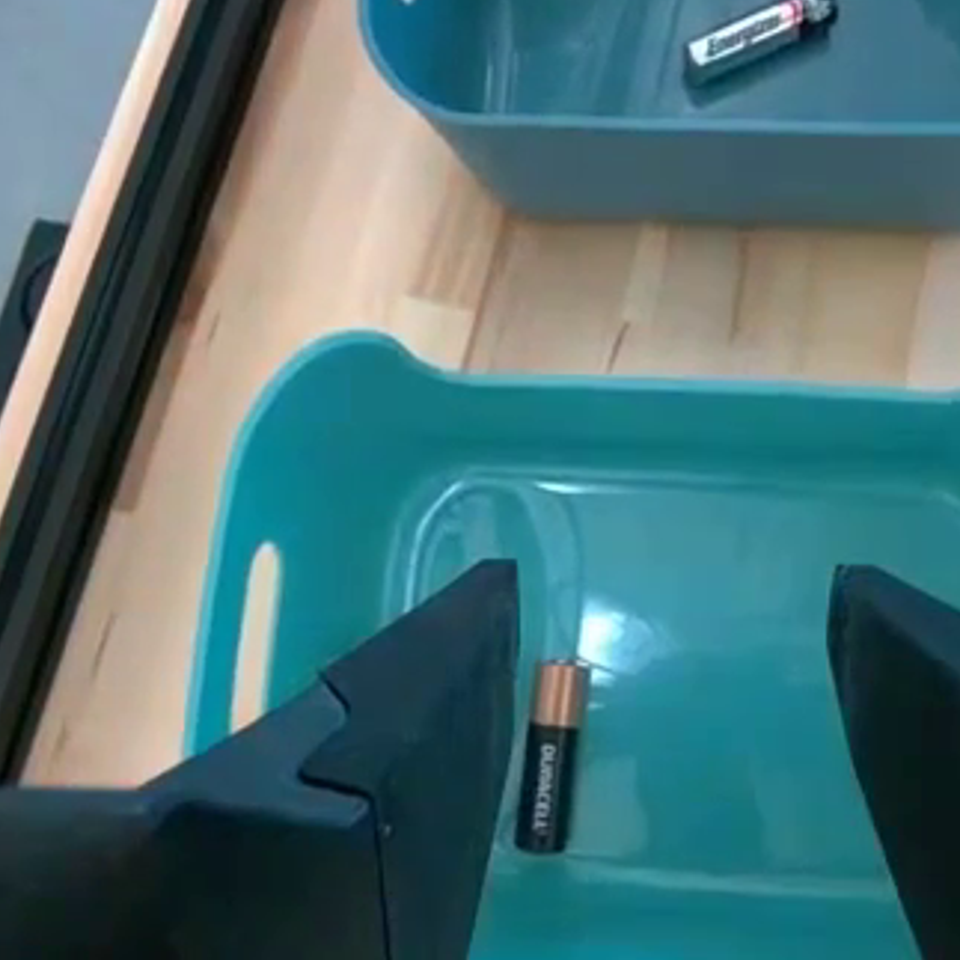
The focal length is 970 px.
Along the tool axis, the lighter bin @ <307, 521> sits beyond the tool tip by 4.8 inches.
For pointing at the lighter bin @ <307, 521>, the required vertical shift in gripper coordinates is down.
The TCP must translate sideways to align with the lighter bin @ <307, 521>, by 3.2 inches left.
